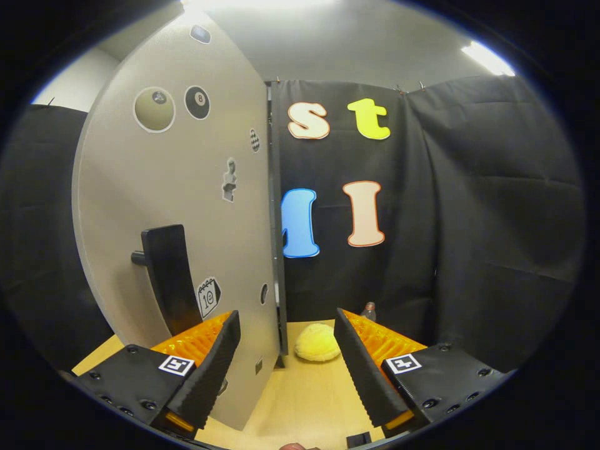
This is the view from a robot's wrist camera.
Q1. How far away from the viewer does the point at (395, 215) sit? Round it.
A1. The distance from the camera to the point at (395, 215) is 78 cm.

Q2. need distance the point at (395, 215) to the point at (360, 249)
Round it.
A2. In the real scene, the point at (395, 215) and the point at (360, 249) are separated by 22 cm, point to point.

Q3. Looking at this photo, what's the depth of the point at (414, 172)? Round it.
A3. The point at (414, 172) is at a depth of 74 cm.

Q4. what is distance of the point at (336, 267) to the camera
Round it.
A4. The camera is separated from the point at (336, 267) by 79 cm.

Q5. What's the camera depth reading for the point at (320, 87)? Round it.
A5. The z-distance from the camera to the point at (320, 87) is 74 cm.

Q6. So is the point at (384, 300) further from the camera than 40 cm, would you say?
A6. Yes

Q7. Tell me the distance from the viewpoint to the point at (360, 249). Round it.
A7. Seen from the camera, the point at (360, 249) lies at a depth of 79 cm.

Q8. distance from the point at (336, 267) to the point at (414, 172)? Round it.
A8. Straight-line distance, the point at (336, 267) to the point at (414, 172): 56 cm.

